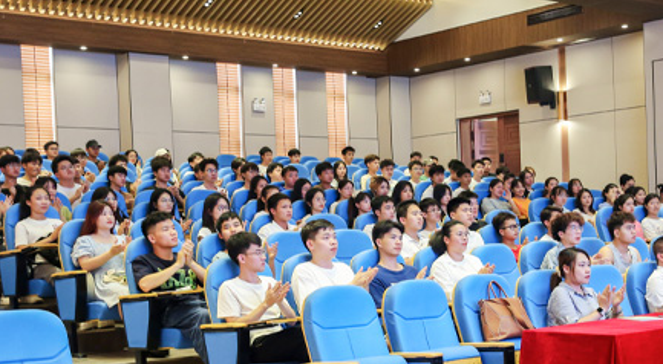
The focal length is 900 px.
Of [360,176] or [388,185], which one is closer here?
[388,185]

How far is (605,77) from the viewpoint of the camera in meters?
12.8

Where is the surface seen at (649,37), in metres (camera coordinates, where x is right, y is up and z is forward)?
(4.16, 1.89, 11.66)

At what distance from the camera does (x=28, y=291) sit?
548 cm

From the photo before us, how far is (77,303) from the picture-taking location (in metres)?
4.92

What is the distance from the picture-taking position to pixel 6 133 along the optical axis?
11.8m

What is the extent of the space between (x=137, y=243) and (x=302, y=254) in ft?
2.97

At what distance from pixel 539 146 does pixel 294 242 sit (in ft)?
29.1

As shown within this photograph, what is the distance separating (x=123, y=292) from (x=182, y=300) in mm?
562

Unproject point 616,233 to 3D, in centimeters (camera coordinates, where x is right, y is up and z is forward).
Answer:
(190, -34, 598)

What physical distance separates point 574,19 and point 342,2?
3.46m

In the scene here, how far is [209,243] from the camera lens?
17.2 feet

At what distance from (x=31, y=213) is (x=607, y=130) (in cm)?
909

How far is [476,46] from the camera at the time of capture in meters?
13.8

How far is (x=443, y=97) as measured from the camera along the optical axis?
1512 centimetres

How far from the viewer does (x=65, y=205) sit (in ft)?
23.7

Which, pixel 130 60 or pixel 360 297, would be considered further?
pixel 130 60

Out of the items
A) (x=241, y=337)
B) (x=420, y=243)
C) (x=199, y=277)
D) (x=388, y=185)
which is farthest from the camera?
(x=388, y=185)

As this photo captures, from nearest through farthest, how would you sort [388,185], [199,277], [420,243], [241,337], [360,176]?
[241,337] → [199,277] → [420,243] → [388,185] → [360,176]

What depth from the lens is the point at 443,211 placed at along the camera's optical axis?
7.84m

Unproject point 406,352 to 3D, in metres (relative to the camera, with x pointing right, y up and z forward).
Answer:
(0.34, -0.78, 4.10)

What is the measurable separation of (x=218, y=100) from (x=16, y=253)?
27.7 ft
